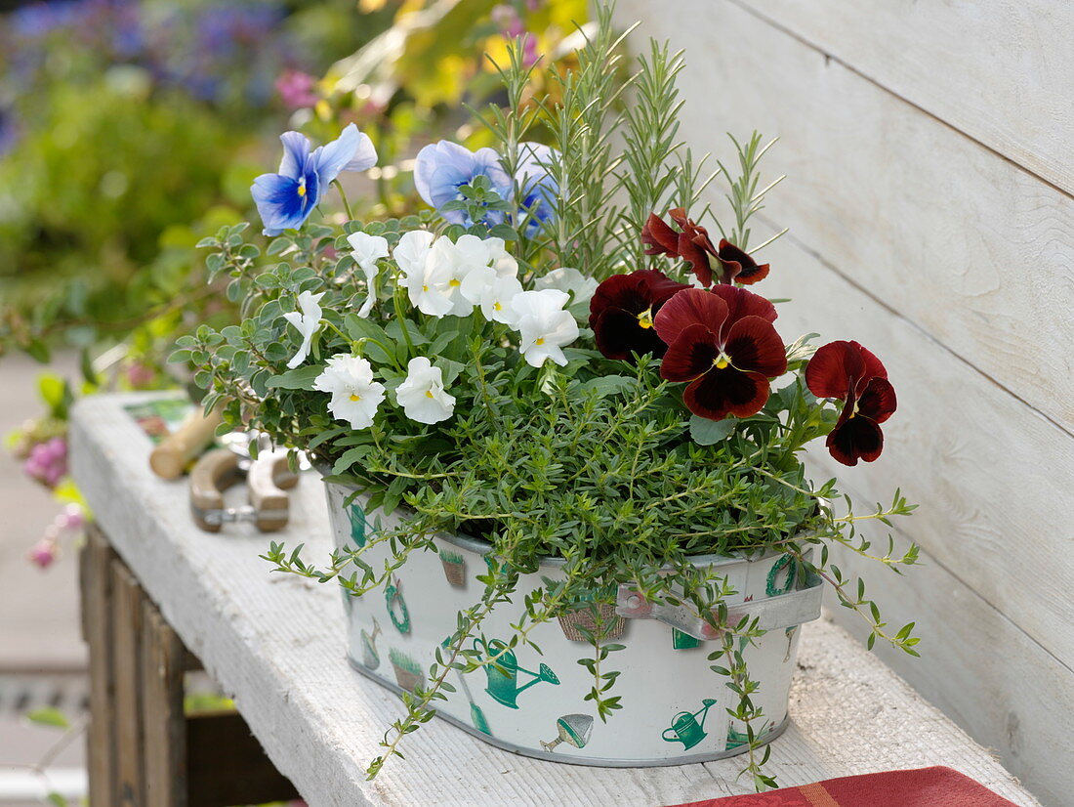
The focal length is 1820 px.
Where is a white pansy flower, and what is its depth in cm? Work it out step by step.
Position in the image: (367, 262)
Opposite edges: (366, 233), (368, 315)
Apparent size = √((368 − 366)² + (315 − 233)²) = 82 px
Physical size ≈ 4.4 cm
Depth = focal length × physical size / apparent size = 1820 × 4.4 / 82 = 97.7 cm
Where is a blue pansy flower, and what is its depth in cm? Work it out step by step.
Position in the image: (308, 176)
Opposite edges: (259, 213), (366, 135)
Apparent size = √((366 − 259)² + (213 − 135)²) = 132 px
Physical size ≈ 7.5 cm
Depth = focal length × physical size / apparent size = 1820 × 7.5 / 132 = 103.4 cm
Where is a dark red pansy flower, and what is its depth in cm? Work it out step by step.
Position in the image: (721, 350)
Opposite edges: (691, 288), (752, 413)
Apparent size = √((752 − 691)² + (413 − 288)²) = 139 px
Physical size ≈ 6.9 cm
Depth = focal length × physical size / apparent size = 1820 × 6.9 / 139 = 90.3 cm
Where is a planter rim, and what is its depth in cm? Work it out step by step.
Position in the image: (554, 560)
Opposite edges: (321, 480), (782, 553)
Apparent size = √((782 − 321)² + (553 − 480)²) = 467 px
Physical size ≈ 24.0 cm
Depth = focal length × physical size / apparent size = 1820 × 24.0 / 467 = 93.5 cm
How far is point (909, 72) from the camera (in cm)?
111.4
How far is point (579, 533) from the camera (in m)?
0.91
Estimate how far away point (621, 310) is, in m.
0.95
